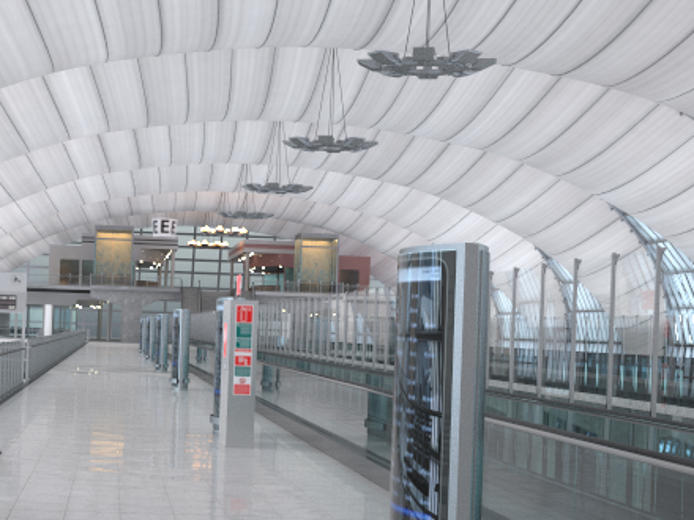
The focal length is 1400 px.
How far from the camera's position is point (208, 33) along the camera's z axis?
48.4 metres

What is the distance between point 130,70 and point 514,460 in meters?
53.9

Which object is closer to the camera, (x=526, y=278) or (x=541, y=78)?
(x=526, y=278)

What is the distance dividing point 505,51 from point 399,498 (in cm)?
4521

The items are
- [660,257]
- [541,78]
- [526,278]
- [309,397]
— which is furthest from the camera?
[541,78]

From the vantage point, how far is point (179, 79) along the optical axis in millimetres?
62748

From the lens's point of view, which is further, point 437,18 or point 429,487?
point 437,18

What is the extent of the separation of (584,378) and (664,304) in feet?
6.16

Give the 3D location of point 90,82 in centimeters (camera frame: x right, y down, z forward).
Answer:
(-1138, -791, 6168)

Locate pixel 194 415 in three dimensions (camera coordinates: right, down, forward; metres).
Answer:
(-2.52, 2.58, 23.08)

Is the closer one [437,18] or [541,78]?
[437,18]

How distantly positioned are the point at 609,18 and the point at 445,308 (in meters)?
42.4

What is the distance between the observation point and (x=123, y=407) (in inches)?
963

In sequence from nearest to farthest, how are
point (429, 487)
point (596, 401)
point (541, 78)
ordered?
point (429, 487) → point (596, 401) → point (541, 78)

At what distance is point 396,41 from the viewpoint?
5076cm

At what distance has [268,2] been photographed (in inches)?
1825

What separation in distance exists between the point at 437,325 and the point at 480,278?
297 mm

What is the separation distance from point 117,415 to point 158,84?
138 ft

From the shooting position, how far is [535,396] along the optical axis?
14.2 m

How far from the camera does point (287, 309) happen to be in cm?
3392

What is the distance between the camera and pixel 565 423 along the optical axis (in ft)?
40.7

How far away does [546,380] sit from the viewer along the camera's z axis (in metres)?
13.9

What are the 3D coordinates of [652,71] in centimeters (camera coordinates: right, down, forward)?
(1051, -653, 5060)
